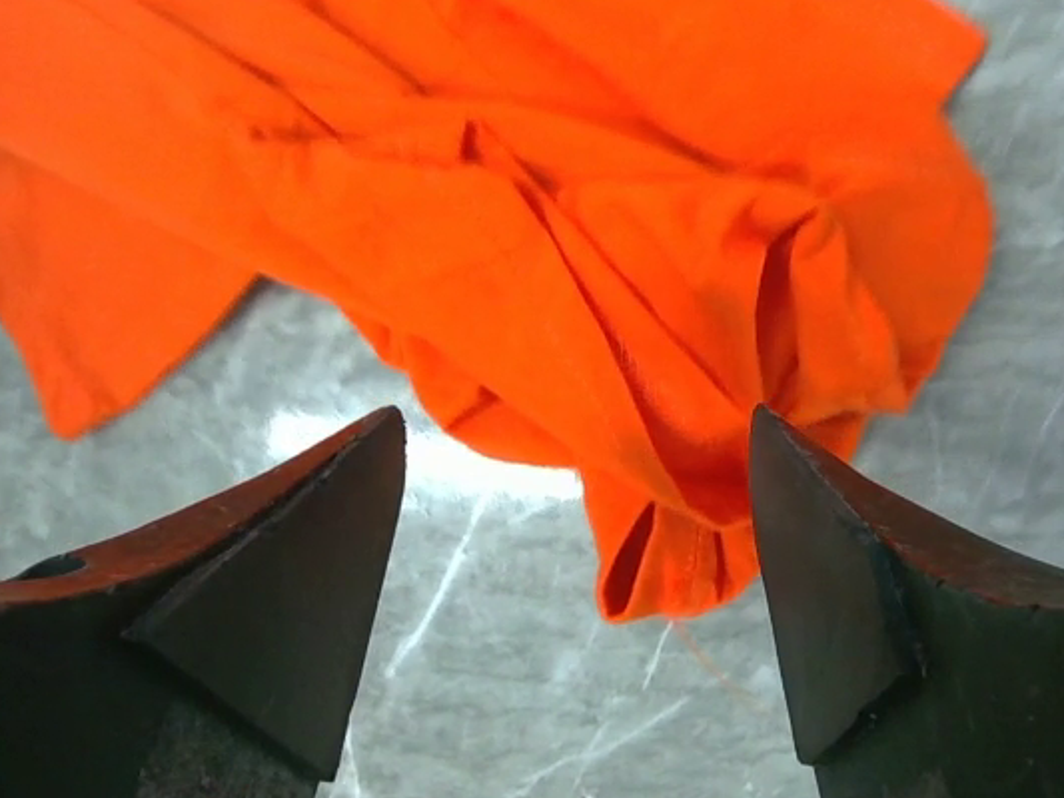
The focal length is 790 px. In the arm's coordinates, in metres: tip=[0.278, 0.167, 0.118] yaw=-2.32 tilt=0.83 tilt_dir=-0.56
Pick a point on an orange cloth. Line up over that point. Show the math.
Orange cloth: pixel (581, 122)
Spot straight below the gripper: (637, 384)
Offset right in the picture ≈ -0.019 m
Offset up in the picture ≈ 0.075 m
Picture right, in the arm's axes = (cos(yaw), sin(yaw)) = (cos(-2.32), sin(-2.32)) = (-0.681, -0.732)
Picture up, in the arm's axes = (-sin(yaw), cos(yaw)) = (0.732, -0.681)
Move = offset right × picture right + offset up × picture up = -0.019 × (-0.681, -0.732) + 0.075 × (0.732, -0.681) = (0.068, -0.037) m
New position = tip + move = (0.278, 0.167) + (0.068, -0.037) = (0.346, 0.130) m
Distance to move = √(0.068² + (-0.037)²) = 0.077 m
Lined up to begin with (within 0.02 m)? 0.077 ≥ 0.02, so no
